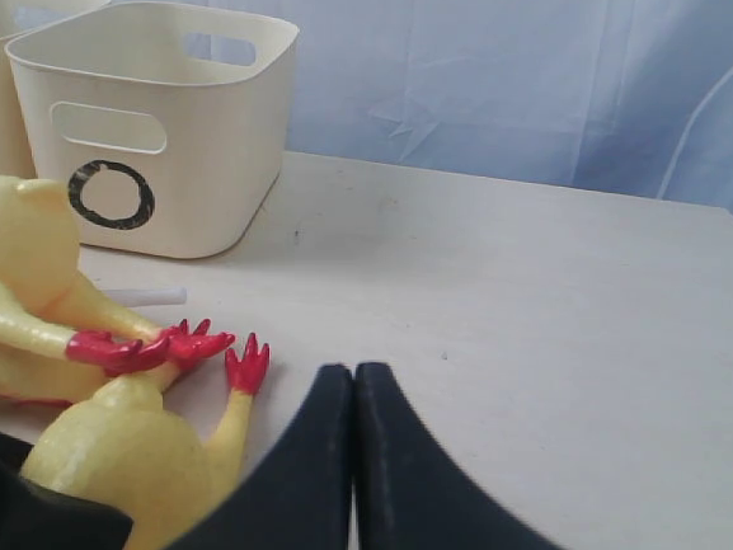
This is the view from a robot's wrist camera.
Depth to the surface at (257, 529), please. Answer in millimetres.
68
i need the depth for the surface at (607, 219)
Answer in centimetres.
64
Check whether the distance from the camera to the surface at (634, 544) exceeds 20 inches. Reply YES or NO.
NO
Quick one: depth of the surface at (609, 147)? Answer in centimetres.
79
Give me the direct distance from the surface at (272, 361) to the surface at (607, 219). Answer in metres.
0.40
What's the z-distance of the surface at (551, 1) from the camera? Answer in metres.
0.69
